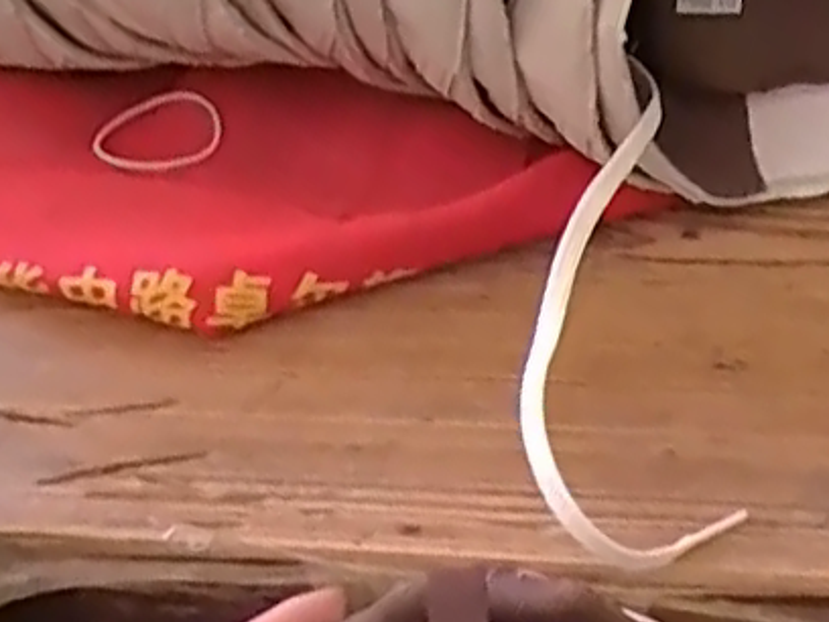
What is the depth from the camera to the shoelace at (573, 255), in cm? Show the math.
Opposite edges: (628, 57), (728, 530)
True span parallel to the image plane ≈ 15.5 cm
Span in the image = √((728 − 628)² + (530 − 57)²) = 483 px
Focal length ≈ 1160 px
Depth = focal length × true span ÷ span in the image = 1160 × 15.5 ÷ 483 = 37.2 cm
